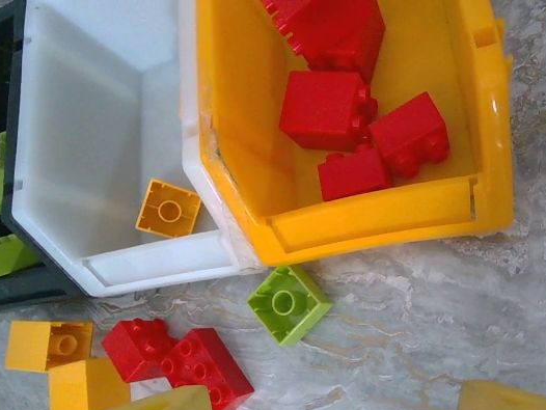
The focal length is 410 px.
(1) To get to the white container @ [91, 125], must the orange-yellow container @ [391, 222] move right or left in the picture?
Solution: left
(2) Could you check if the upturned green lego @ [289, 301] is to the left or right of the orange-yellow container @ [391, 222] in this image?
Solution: left
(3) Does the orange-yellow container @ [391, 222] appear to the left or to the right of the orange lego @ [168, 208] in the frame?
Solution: right
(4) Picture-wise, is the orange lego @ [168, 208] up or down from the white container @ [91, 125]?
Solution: down
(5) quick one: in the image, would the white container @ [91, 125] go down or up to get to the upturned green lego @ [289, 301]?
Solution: down
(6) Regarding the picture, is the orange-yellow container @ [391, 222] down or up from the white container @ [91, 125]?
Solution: down
